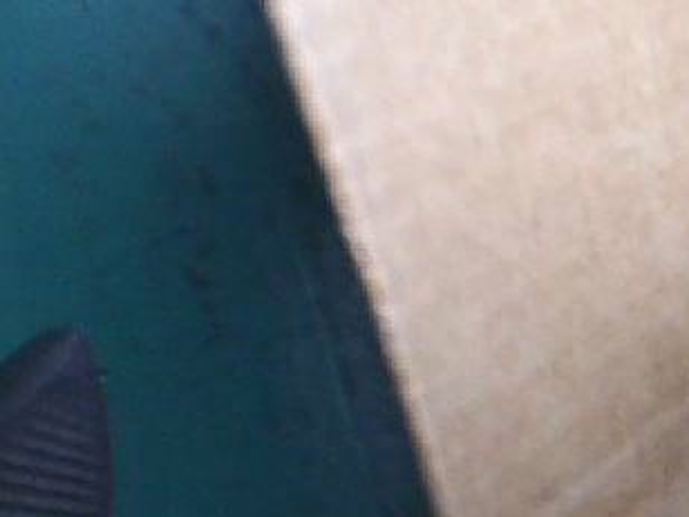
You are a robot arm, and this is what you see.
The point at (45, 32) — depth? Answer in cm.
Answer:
about 21.7 cm
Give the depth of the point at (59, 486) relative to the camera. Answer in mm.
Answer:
about 112 mm
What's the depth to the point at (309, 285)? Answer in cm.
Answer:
about 23.2 cm
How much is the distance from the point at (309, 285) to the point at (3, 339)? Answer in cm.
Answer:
about 6.1 cm
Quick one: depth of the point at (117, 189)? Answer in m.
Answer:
about 0.226 m
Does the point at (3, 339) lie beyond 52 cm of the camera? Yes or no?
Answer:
no
